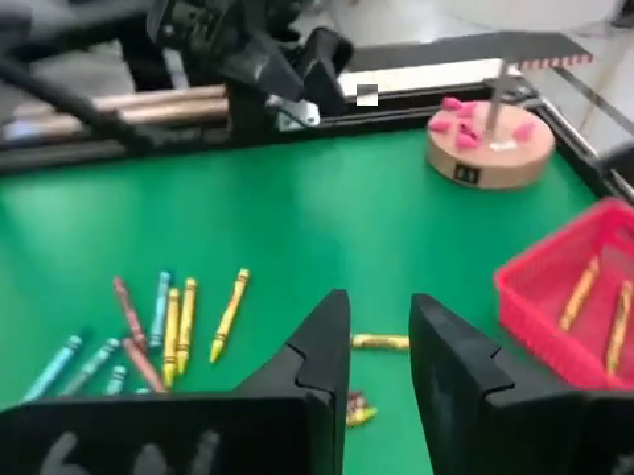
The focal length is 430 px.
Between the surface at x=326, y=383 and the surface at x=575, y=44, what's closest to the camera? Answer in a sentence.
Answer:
Of the surface at x=326, y=383 and the surface at x=575, y=44, the one in front from the camera's view is the surface at x=326, y=383.
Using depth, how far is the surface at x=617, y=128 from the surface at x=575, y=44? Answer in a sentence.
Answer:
The real-world distance between the surface at x=617, y=128 and the surface at x=575, y=44 is approximately 0.92 meters.
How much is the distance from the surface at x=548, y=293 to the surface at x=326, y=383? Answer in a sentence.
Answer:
The surface at x=548, y=293 and the surface at x=326, y=383 sit about 0.35 meters from each other.
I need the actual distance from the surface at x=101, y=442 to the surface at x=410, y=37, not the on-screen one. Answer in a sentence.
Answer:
The distance from the surface at x=101, y=442 to the surface at x=410, y=37 is 2.84 meters.
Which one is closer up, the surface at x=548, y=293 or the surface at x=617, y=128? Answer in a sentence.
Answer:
Depth-wise, of the surface at x=548, y=293 and the surface at x=617, y=128, the nearer is the surface at x=548, y=293.
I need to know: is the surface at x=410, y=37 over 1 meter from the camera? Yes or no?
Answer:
yes
